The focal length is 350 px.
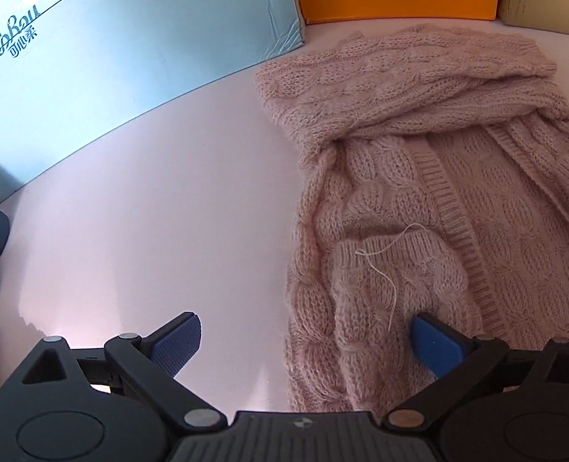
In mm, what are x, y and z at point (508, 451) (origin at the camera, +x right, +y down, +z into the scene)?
(39, 39, 43)

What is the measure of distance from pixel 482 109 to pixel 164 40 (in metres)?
0.240

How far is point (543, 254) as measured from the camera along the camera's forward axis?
14.4cm

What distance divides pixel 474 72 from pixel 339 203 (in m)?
0.121

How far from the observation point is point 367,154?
187 millimetres

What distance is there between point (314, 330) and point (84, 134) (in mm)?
283

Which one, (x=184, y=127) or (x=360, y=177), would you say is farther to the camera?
(x=184, y=127)

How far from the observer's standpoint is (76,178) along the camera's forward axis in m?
0.278

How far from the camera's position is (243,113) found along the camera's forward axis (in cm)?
25.6

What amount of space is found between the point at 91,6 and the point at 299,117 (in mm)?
185

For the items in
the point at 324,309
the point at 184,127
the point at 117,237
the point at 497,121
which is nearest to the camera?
the point at 324,309

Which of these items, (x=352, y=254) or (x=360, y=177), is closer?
(x=352, y=254)

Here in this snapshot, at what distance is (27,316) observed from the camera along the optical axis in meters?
0.218

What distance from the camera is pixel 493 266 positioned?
15.0 cm

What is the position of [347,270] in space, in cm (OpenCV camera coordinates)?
(2.9, 1.8, 15.6)

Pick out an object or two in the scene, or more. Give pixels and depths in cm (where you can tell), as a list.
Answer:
- pale pink table [153,191]: 24.0 cm
- sleeve cuff [390,255]: 15.7 cm
- light blue box [85,48]: 21.6 cm
- pink cable-knit cardigan [465,191]

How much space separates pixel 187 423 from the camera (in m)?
0.058

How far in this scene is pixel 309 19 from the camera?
0.977ft
